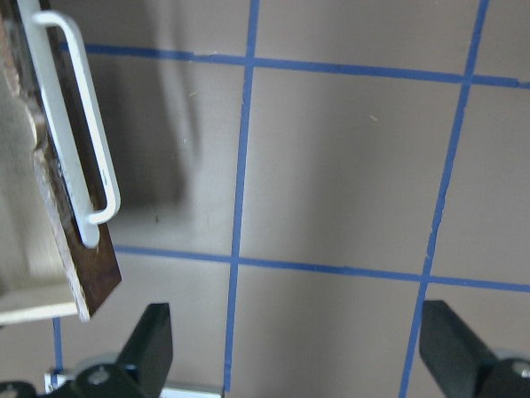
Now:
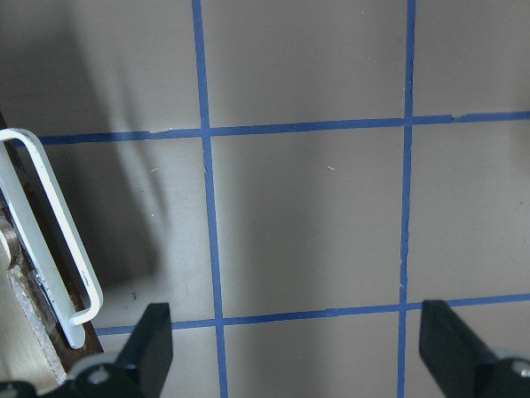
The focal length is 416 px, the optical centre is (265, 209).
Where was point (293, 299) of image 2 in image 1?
[312, 250]
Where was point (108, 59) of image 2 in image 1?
out of view
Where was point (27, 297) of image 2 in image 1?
[46, 182]
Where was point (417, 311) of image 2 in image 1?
[438, 286]
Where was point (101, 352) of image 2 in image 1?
[114, 259]
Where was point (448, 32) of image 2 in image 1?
out of view
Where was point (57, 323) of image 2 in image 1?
[72, 217]
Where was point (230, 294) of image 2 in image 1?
[250, 234]
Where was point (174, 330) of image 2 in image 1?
[190, 260]
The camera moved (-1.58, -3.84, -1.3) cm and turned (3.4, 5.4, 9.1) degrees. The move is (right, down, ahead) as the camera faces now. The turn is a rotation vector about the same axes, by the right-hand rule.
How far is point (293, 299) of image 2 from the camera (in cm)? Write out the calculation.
Match in image 1: (312, 250)
Lens distortion: small
Without the rotation = (312, 250) rotated by (-3.4, -5.4, -9.1) degrees = (281, 270)
Disparity in y = 270 - 299 = -29 px
Pixels from centre = 270 - 209 = 61 px
Depth = (focal length * move down - pixels from centre * move ahead) / disparity = (416 * (-3.84) - 61 * (-1.3)) / (-29) = (-1597.44 - (-79.3)) / (-29) = -1518.14 / (-29) = 52.3 cm
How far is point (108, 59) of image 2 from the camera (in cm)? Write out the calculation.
Match in image 1: out of view, so can't triangulate
Estimated depth: about 44.8 cm
